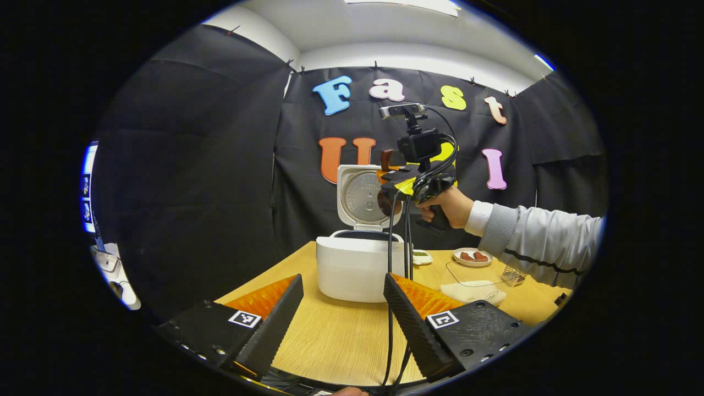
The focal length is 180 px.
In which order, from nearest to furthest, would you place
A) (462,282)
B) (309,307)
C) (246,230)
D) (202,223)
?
(309,307), (462,282), (202,223), (246,230)

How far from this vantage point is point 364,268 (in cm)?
35.9

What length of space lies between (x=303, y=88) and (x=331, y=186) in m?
0.833

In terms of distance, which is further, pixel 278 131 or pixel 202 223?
pixel 278 131

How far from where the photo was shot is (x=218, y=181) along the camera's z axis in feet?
2.076

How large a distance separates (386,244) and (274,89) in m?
1.153

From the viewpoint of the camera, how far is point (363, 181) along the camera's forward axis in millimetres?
618

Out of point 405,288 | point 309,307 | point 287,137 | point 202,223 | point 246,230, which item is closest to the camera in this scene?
point 405,288

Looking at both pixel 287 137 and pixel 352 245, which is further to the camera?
pixel 287 137

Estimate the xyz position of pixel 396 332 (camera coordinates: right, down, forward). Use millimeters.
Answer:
(96, 319, 269)

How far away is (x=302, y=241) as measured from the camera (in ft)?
3.330

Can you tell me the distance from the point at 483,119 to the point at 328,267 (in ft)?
4.308

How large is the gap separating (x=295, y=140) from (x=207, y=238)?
784 mm

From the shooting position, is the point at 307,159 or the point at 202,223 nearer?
the point at 202,223

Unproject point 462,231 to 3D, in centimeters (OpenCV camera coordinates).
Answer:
(68.1, 21.1, 91.8)

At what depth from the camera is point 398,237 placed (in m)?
0.571

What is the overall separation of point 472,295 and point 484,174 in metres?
0.866

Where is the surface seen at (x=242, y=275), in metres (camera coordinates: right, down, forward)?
(-0.597, 0.455, 0.745)

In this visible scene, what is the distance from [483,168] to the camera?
0.857 meters

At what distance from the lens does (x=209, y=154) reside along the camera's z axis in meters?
0.563

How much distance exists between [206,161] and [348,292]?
2.608ft

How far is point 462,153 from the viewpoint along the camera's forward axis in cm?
87.4

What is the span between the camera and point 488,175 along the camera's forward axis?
2.798 feet
